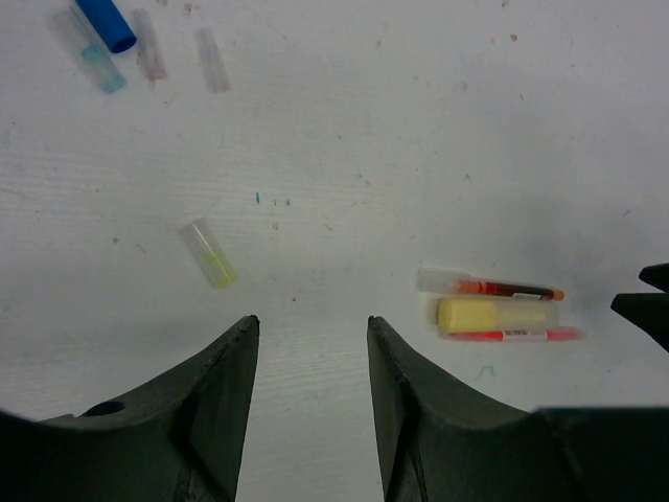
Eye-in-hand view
[request] At what distance from the camera does pixel (181, 217) appear? Reply in plain English.
[reply] It's 22.1 cm away.
[request] Could you estimate how far pixel (203, 329) is from the camera? Reply in plain English.
[reply] Roughly 22.6 cm.
[request] Estimate the distance from the camera to pixel (417, 51). Reply in plain English.
[reply] 28.4 cm.
